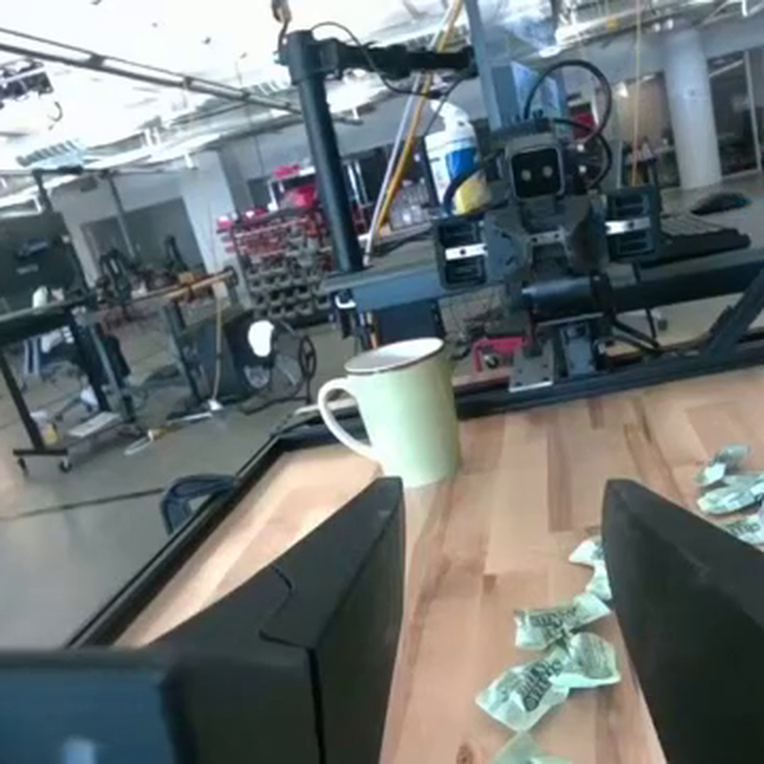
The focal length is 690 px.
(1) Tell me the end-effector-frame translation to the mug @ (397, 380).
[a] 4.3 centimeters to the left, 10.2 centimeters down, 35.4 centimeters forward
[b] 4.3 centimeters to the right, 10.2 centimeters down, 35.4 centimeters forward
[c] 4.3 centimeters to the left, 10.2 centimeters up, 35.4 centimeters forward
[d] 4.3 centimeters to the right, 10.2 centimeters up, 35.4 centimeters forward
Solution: a
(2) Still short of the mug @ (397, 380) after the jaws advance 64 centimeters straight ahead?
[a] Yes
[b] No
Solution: b
